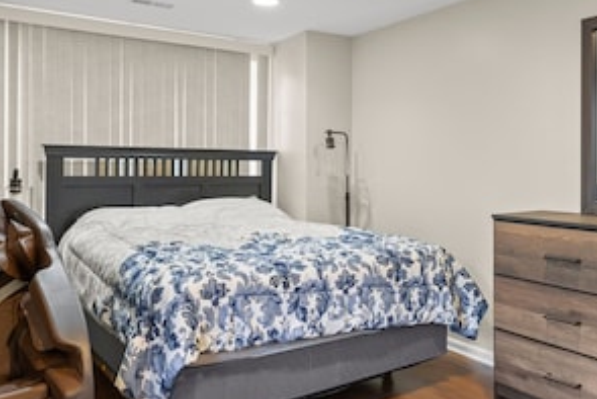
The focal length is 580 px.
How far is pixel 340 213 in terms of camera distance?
4.95m

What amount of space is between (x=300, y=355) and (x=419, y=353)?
775 millimetres

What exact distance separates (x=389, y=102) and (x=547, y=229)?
2096 millimetres

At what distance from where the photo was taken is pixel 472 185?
3698mm

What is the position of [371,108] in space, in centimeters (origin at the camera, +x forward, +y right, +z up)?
(467, 62, 75)

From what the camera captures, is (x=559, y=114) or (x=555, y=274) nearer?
(x=555, y=274)

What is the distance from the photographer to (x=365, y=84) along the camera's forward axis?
15.6ft

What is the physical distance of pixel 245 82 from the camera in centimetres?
511

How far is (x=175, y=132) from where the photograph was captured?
478 centimetres

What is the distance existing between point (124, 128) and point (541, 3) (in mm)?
3123

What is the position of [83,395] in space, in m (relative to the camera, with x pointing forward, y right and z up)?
(1.76, -0.60, -0.56)

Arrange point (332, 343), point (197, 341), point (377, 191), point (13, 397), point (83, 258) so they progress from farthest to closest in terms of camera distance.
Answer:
1. point (377, 191)
2. point (83, 258)
3. point (332, 343)
4. point (197, 341)
5. point (13, 397)

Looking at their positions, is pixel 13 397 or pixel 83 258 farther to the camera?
pixel 83 258

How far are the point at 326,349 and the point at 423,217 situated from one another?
164 centimetres

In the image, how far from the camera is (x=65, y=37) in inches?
172

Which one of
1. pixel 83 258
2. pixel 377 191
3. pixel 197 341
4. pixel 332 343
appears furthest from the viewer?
pixel 377 191

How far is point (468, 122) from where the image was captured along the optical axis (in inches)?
146

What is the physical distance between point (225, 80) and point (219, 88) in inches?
3.7

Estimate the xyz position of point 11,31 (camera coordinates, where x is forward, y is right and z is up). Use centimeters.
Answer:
(418, -197, 118)

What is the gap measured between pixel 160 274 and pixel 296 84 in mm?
2705

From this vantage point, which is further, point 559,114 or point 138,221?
point 138,221

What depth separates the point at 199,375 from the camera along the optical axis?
247 cm

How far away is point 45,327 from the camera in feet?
6.28
